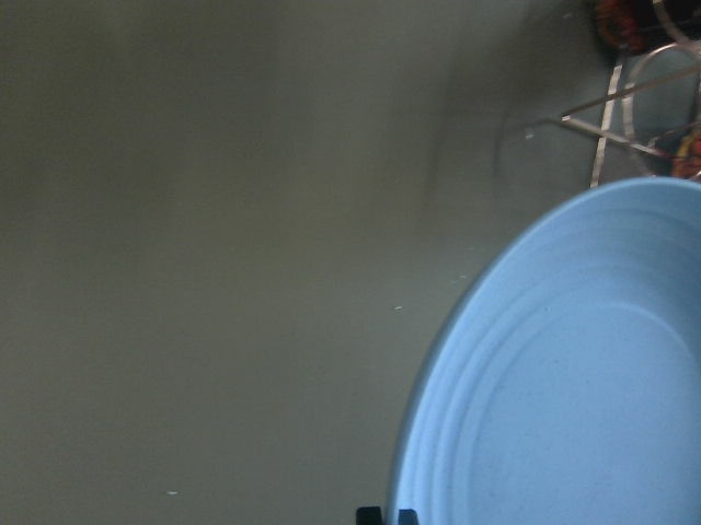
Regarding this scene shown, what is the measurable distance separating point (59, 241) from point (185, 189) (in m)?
0.067

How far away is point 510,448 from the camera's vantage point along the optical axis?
7.48 inches

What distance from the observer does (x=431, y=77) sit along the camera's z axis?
32.1 cm

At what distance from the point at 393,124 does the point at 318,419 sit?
185 millimetres

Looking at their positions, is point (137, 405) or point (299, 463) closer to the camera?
point (137, 405)

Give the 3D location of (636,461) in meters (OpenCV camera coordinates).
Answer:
(0.118, 0.081, 0.210)

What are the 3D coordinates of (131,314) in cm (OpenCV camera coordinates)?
(-11.4, 2.6, 26.5)

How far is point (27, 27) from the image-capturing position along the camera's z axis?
0.813 feet

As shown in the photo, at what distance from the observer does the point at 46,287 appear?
252mm

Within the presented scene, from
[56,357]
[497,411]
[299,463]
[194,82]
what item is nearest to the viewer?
[497,411]

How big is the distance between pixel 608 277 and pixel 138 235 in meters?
0.223

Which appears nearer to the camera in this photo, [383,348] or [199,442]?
[199,442]

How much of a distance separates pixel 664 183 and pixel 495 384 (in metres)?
0.098

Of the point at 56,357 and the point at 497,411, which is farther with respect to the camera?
the point at 56,357

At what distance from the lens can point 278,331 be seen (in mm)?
293

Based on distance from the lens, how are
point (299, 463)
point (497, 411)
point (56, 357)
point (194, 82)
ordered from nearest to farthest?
1. point (497, 411)
2. point (56, 357)
3. point (194, 82)
4. point (299, 463)

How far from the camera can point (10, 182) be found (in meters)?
0.247

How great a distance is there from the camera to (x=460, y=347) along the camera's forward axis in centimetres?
17.2

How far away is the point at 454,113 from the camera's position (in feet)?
1.073

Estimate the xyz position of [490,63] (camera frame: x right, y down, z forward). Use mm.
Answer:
(91, -133, 334)

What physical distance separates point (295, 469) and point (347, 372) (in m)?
0.064

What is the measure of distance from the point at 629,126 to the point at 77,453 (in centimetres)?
41.5

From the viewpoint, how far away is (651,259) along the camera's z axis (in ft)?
0.670
